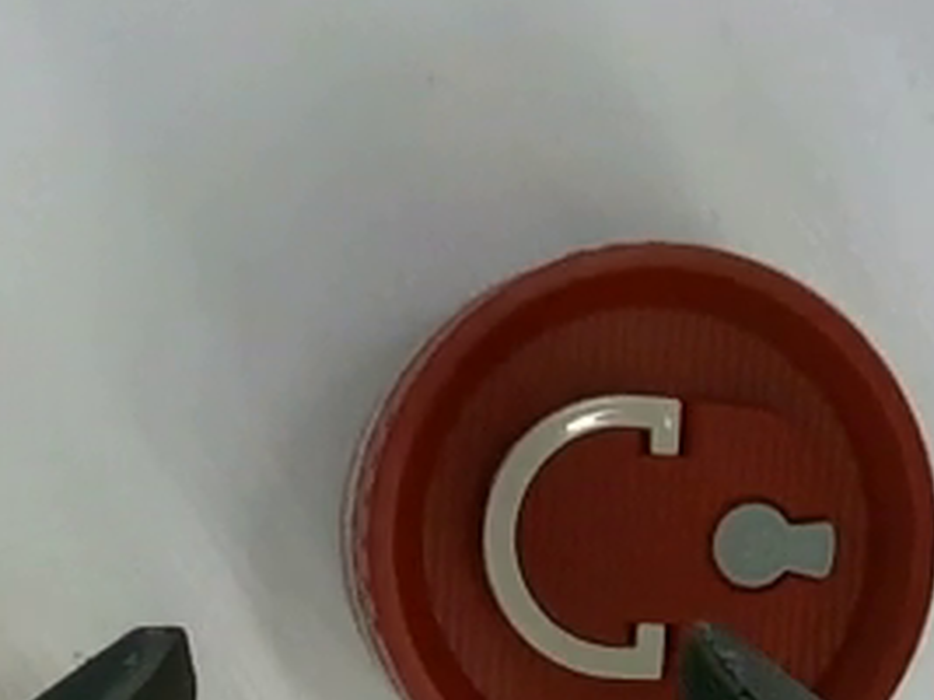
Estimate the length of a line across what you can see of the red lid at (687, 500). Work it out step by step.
Physical size ~ 11.5 cm
Opposite edges: (392, 675), (892, 380)
Size in the image = sqrt((892 - 392)**2 + (675 - 380)**2) = 581 px
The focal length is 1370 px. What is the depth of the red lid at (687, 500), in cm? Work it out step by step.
Depth = focal length * physical size / size in the image = 1370 * 11.5 / 581 = 27.1 cm
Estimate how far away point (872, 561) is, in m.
0.276
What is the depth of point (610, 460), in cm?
26.5
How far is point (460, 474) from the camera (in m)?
0.265
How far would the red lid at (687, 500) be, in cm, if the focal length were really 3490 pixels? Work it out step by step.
Depth = focal length * physical size / size in the image = 3490 * 11.5 / 581 = 69.1 cm
